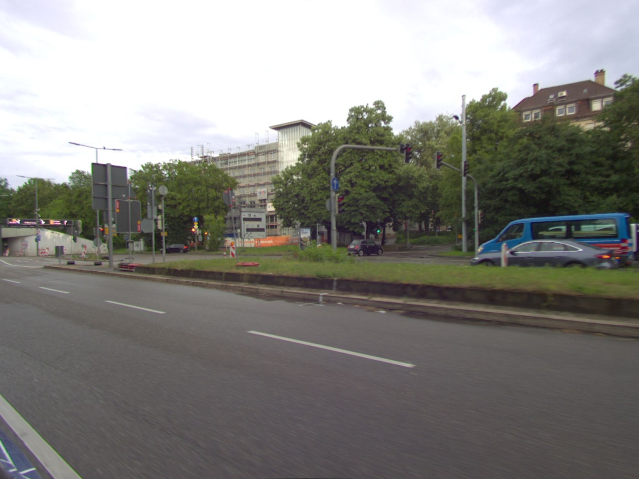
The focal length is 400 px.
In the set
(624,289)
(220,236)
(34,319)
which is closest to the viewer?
(624,289)

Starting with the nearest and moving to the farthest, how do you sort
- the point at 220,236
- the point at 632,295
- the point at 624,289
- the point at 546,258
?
the point at 632,295 → the point at 624,289 → the point at 546,258 → the point at 220,236

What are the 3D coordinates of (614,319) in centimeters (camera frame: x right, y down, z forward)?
(496, 131, 681)

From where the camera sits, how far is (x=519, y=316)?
24.5ft

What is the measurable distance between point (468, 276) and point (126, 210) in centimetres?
1659

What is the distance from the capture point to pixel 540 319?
7.14 metres

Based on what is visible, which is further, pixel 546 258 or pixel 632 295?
pixel 546 258

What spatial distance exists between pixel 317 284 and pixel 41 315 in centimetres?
681

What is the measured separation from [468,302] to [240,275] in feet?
25.9

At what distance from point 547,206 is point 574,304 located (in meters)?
24.9

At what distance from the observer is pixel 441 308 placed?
8440mm

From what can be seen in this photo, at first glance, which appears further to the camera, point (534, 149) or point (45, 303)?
point (534, 149)

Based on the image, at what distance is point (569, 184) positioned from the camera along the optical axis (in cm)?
2663

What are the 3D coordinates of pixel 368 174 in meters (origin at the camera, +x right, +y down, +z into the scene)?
(6.33, -8.17, 51.28)

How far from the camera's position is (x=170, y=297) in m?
12.4

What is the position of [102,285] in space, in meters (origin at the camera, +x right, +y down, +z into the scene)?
(-9.19, 1.89, 16.71)

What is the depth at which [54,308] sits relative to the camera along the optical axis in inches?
409

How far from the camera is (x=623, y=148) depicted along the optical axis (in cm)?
2679

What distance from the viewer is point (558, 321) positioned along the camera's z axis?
23.0 feet

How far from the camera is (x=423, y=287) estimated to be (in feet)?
30.0

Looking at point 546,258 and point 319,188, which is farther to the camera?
point 319,188

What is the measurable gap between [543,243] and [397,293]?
25.7 feet

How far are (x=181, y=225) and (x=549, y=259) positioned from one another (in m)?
56.7
